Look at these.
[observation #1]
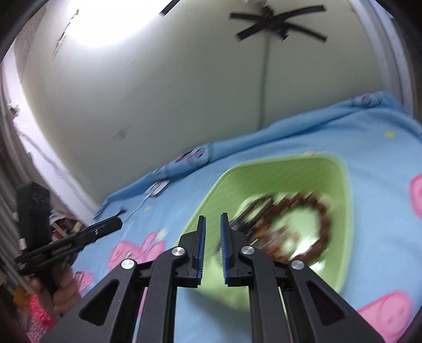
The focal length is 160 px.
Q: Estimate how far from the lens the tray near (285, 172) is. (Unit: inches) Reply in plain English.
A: The depth of the tray near (285, 172) is 7.7 inches.
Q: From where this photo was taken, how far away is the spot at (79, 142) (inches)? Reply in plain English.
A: From the lens, the spot at (79, 142) is about 19.2 inches away.
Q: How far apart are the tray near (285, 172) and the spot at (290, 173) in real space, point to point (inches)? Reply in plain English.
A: Straight-line distance, the tray near (285, 172) to the spot at (290, 173): 0.3 inches.
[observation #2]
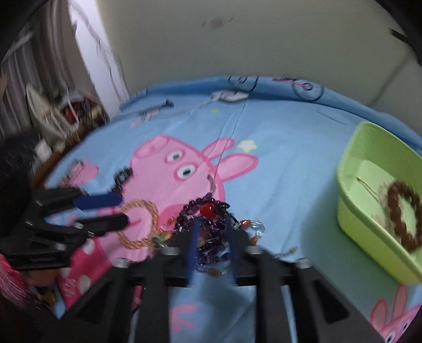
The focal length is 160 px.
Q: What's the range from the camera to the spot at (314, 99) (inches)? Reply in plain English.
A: The range from the camera to the spot at (314, 99) is 9.9 inches.
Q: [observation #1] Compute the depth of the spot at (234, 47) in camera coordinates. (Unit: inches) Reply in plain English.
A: Along the camera's viewing axis, the spot at (234, 47) is 9.7 inches out.
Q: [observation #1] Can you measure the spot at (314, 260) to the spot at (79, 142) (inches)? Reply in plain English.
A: The distance from the spot at (314, 260) to the spot at (79, 142) is 30.7 inches.
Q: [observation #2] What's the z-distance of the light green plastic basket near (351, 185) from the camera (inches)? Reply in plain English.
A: Judging by eye, the light green plastic basket near (351, 185) is 5.2 inches from the camera.
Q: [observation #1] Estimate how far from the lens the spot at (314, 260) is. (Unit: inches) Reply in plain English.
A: Seen from the camera, the spot at (314, 260) lies at a depth of 4.7 inches.
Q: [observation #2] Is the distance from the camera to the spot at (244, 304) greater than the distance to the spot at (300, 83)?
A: no
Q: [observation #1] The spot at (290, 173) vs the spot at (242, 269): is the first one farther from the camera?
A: yes
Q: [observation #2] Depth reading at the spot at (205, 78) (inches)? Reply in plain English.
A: From where the picture was taken, the spot at (205, 78) is about 15.7 inches away.
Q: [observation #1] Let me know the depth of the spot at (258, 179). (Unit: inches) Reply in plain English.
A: The camera is separated from the spot at (258, 179) by 9.0 inches.
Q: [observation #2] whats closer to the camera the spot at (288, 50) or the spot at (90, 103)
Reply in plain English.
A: When the spot at (288, 50) and the spot at (90, 103) are compared by distance to the camera, the closer is the spot at (288, 50).
